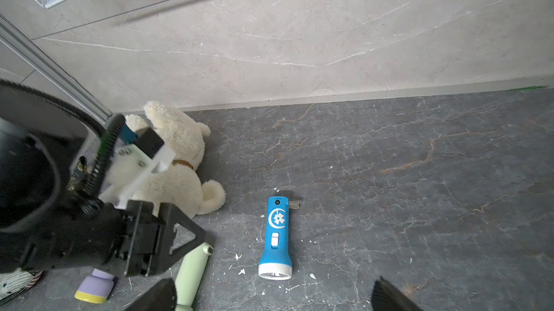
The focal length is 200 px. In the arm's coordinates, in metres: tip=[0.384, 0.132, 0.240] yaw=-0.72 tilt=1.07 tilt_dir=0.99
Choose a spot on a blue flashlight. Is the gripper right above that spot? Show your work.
Blue flashlight: at (275, 266)
Where the gripper would land: (316, 309)
Gap right in the picture: about -0.046 m
Gap up in the picture: about 0.043 m
Picture right, in the arm's axes = (cos(yaw), sin(yaw)) = (cos(-0.72), sin(-0.72)) = (0.752, -0.659)
Picture up, in the arm's axes = (-sin(yaw), cos(yaw)) = (0.659, 0.752)
Move = gap right * picture right + gap up * picture up = -0.046 * (0.752, -0.659) + 0.043 * (0.659, 0.752) = (-0.006, 0.063) m
Goal = tip + move = (0.384, 0.132) + (-0.006, 0.063) = (0.378, 0.195) m
Length of the move = sqrt((-0.006)^2 + 0.063^2) = 0.063 m
Lined up (within 0.02 m)? 0.063 >= 0.02, so no
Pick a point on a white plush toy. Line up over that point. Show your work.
White plush toy: at (174, 185)
Where the gripper would land: (316, 309)
Gap right in the picture: about -0.213 m
Gap up in the picture: about 0.161 m
Picture right, in the arm's axes = (cos(yaw), sin(yaw)) = (cos(-0.72), sin(-0.72)) = (0.752, -0.659)
Picture up, in the arm's axes = (-sin(yaw), cos(yaw)) = (0.659, 0.752)
Move = gap right * picture right + gap up * picture up = -0.213 * (0.752, -0.659) + 0.161 * (0.659, 0.752) = (-0.054, 0.261) m
Goal = tip + move = (0.384, 0.132) + (-0.054, 0.261) = (0.330, 0.393) m
Length of the move = sqrt((-0.054)^2 + 0.261^2) = 0.267 m
Lined up already (within 0.02 m)? 0.267 >= 0.02, so no
